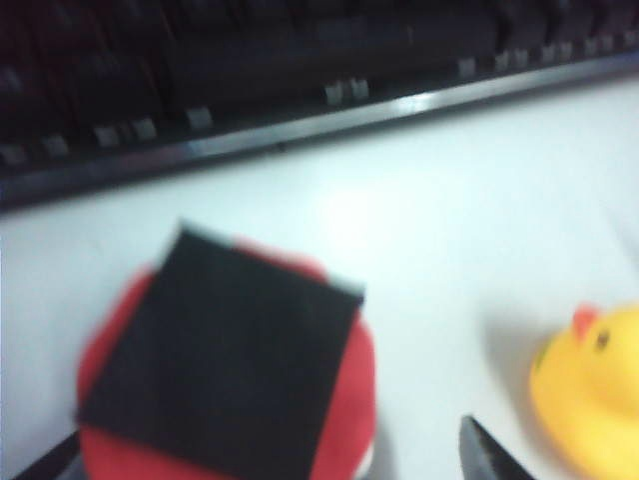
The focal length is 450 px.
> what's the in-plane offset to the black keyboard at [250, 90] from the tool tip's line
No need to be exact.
left by 1 inch and up by 2 inches
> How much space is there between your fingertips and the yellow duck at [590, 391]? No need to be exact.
3 inches
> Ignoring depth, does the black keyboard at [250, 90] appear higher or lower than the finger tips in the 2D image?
higher
